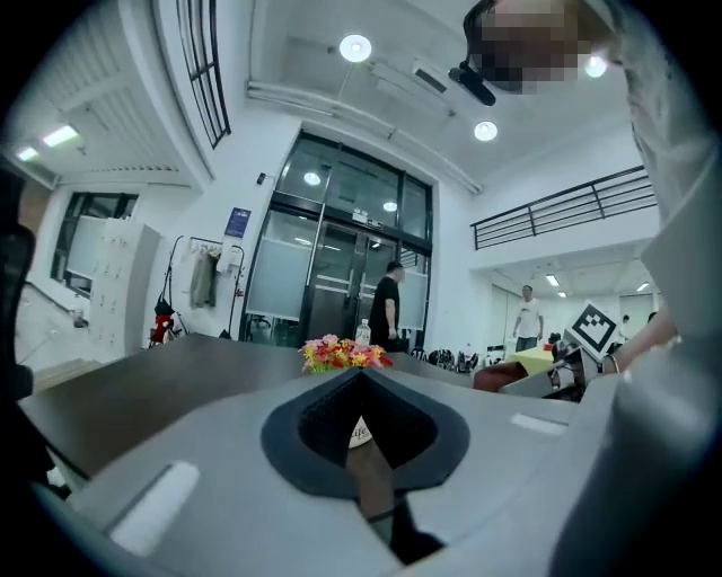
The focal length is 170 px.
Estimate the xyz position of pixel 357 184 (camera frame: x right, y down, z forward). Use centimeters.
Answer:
(-8.4, -218.7, 338.1)

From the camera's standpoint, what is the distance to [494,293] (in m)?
4.704

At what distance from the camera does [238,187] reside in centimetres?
211.2

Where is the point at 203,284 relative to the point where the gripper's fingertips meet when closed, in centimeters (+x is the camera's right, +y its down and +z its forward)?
(-184.6, -5.8, 146.9)

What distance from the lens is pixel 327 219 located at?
2971 millimetres

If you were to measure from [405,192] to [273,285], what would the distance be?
12.021 ft

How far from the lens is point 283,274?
8.733 feet

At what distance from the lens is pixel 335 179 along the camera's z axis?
10.488 feet

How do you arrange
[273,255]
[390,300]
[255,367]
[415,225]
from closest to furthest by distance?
1. [255,367]
2. [390,300]
3. [273,255]
4. [415,225]

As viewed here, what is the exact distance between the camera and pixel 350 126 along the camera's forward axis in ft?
9.754

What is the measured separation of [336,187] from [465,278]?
11.968ft

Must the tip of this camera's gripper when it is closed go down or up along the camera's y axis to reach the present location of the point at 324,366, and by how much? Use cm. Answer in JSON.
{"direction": "down", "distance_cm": 9.5}

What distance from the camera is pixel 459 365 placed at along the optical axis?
3.036 meters

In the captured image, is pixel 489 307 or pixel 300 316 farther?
pixel 489 307

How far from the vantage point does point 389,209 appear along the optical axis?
11.948 feet

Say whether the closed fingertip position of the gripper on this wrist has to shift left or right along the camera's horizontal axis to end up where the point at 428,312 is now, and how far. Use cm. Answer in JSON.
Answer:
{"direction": "right", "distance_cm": 147.4}

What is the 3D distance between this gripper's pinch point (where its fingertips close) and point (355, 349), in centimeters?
21.1

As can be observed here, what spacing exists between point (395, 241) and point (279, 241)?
2267mm

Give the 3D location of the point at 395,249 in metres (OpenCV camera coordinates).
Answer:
(0.721, -0.744, 3.493)

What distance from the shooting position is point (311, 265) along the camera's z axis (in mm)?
2755

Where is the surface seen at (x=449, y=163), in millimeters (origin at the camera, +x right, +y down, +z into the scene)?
(2231, -3060, 3485)

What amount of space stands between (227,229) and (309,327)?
1.993 meters

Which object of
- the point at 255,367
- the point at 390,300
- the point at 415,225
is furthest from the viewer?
the point at 415,225

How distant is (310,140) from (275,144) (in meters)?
1.056

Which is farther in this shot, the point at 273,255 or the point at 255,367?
the point at 273,255

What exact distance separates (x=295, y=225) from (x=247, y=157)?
1.500 metres

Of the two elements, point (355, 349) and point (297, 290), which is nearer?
point (355, 349)
